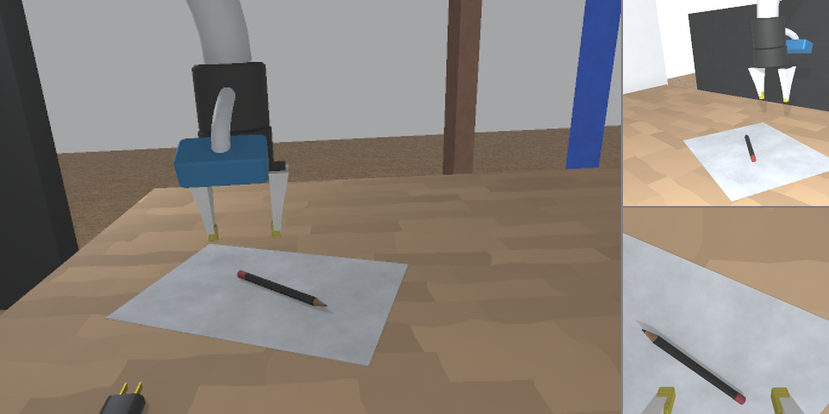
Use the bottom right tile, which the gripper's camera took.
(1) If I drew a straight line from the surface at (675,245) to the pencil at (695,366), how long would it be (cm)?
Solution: Just about 13 cm.
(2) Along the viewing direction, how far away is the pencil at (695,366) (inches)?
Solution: The pencil at (695,366) sits about 9 in away.
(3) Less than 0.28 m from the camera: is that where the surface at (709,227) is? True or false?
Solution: true
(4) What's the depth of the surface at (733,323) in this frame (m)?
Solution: Roughly 0.21 m.
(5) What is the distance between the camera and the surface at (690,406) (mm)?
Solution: 254 mm from the camera.
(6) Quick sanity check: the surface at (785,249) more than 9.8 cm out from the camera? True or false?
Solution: true
